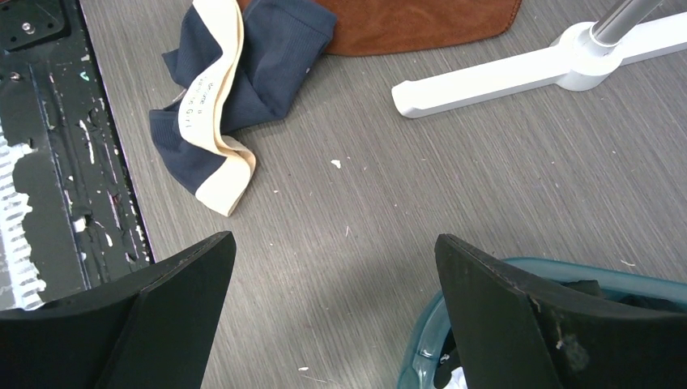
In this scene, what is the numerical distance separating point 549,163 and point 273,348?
0.303 metres

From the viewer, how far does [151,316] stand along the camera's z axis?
0.279ft

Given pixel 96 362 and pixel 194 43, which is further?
pixel 194 43

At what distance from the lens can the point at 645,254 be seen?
306 mm

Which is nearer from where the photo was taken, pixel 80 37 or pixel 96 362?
pixel 96 362

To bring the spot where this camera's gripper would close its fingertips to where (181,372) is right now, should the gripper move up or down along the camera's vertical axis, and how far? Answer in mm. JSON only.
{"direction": "down", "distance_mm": 33}

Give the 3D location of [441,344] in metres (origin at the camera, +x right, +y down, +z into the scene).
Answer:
(0.065, 0.093, 0.222)

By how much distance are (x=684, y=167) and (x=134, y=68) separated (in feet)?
1.780

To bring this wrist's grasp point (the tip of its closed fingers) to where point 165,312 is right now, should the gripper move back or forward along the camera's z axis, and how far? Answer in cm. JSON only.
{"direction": "back", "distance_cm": 5.7}

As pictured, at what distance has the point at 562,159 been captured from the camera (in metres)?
0.325

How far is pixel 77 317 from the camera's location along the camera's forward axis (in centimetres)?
6.2

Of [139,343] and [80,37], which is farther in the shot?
[80,37]

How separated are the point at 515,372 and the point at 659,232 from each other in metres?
0.332

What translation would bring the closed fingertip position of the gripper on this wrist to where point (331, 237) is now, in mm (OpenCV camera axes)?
(-4, 18, 171)

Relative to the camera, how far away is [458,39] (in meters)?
0.346

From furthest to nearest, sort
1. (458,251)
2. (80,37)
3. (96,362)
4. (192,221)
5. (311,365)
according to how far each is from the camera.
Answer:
(80,37), (192,221), (311,365), (458,251), (96,362)

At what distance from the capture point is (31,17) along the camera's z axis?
369 millimetres

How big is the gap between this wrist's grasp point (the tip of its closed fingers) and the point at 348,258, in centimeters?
17.1

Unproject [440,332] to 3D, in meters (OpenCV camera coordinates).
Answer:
(0.064, 0.085, 0.222)

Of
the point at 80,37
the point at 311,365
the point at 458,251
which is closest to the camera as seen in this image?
the point at 458,251

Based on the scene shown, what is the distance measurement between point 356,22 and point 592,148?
9.88 inches

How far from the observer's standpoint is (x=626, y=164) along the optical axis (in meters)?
0.322

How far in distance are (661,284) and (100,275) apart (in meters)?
0.441

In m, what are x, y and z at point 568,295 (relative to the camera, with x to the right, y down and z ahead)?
(0.054, 0.023, 0.082)

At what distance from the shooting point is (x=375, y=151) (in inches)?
13.16

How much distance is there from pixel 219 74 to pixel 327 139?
0.111 m

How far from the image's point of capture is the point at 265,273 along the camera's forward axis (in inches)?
12.48
